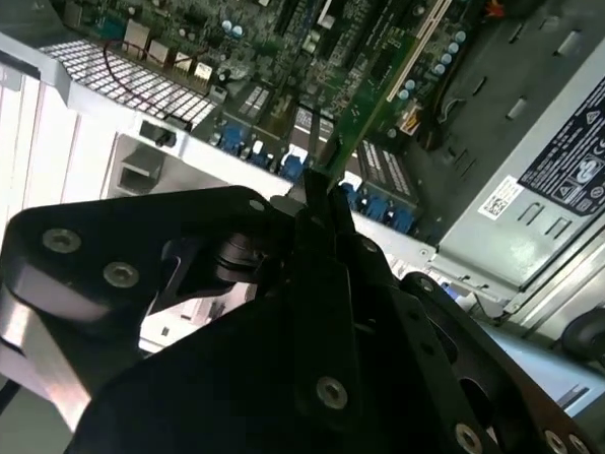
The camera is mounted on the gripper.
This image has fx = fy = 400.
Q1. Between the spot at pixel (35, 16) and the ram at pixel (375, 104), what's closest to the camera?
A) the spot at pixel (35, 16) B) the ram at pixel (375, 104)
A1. B

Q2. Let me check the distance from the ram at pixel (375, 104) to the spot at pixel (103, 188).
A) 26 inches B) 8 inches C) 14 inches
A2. C

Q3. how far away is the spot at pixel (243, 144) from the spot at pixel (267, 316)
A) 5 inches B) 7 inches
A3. B

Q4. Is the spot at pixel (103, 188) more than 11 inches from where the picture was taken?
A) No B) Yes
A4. B

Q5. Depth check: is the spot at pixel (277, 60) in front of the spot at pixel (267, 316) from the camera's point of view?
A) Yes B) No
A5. B

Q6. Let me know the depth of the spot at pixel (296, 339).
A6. 3 inches

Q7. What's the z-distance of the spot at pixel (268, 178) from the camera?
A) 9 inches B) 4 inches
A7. A

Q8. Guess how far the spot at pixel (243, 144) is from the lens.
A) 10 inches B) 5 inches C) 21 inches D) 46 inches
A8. A

